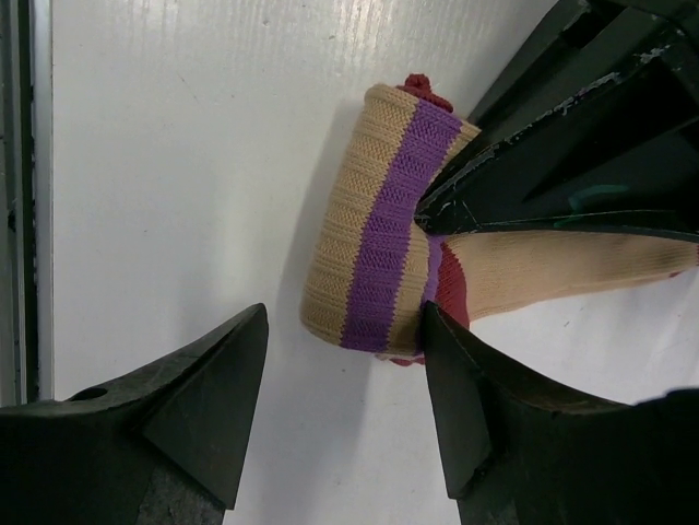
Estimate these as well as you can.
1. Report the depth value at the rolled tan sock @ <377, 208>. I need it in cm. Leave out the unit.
13.1
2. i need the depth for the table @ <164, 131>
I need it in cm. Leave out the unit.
13.9
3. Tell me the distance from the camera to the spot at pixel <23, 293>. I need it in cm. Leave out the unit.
14.5
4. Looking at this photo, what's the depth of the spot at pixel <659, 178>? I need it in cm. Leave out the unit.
12.3
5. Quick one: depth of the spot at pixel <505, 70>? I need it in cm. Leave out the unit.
14.5
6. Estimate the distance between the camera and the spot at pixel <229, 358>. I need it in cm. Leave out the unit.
10.8
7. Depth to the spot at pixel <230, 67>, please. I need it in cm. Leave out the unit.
13.8
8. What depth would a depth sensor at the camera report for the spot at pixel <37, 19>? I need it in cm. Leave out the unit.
12.3
